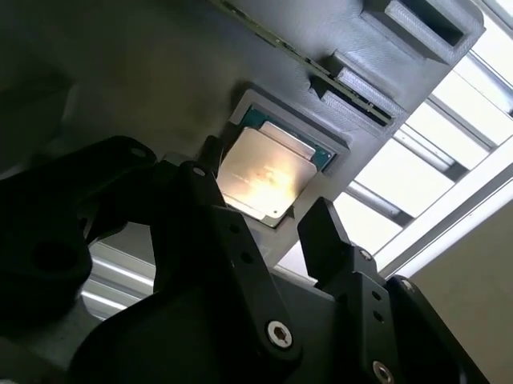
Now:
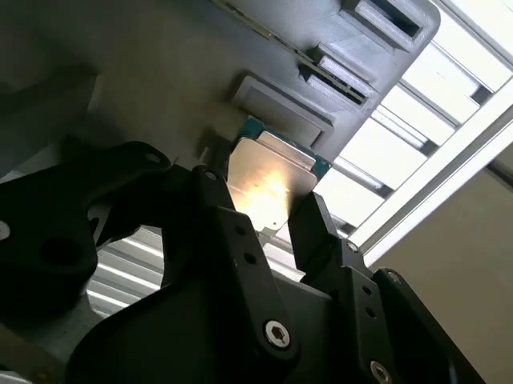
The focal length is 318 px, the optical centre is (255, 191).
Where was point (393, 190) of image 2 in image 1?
[414, 218]
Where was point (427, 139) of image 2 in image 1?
[455, 161]
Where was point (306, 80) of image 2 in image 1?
[320, 96]
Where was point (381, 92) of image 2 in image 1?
[408, 111]
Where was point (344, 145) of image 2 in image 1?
[360, 169]
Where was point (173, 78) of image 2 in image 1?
[161, 90]
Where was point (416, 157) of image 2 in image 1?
[441, 181]
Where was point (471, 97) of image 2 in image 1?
[509, 114]
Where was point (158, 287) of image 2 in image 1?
hidden
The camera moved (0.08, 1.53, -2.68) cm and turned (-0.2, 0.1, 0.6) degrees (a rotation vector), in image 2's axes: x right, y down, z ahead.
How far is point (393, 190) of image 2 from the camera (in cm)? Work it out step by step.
Same point in image 1: (414, 218)
Lens distortion: small
Without the rotation = (414, 218) rotated by (0.2, -0.1, -0.6) degrees = (414, 215)
Shift in y = 215 − 190 = 25 px
Pixels from centre = 215 − 191 = 24 px
Depth = (focal length × move down − pixels from centre × move ahead) / shift = (318 × 1.53 − 24 × (-2.68)) / 25 = (486.54 − (-64.32)) / 25 = 550.86 / 25 = 22.0 cm
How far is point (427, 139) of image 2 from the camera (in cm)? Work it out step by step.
Same point in image 1: (455, 161)
Lens distortion: small
Without the rotation = (455, 161) rotated by (0.2, -0.1, -0.6) degrees = (454, 158)
Shift in x = 454 − 427 = 27 px
Pixels from centre = 454 − 255 = 199 px
Depth = (focal length × move right − pixels from centre × move ahead) / shift = (318 × 0.08 − 199 × (-2.68)) / 27 = (25.44 − (-533.32)) / 27 = 558.76 / 27 = 20.7 cm
